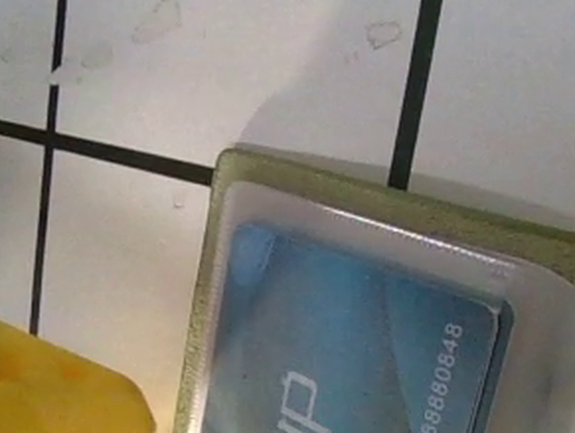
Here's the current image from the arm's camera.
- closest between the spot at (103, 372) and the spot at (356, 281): The spot at (356, 281).
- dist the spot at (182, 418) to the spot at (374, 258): 6.1cm.
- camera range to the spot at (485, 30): 12.3cm.
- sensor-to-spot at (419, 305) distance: 11.9cm.
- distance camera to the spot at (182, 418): 16.0cm.
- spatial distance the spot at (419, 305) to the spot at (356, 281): 1.3cm.
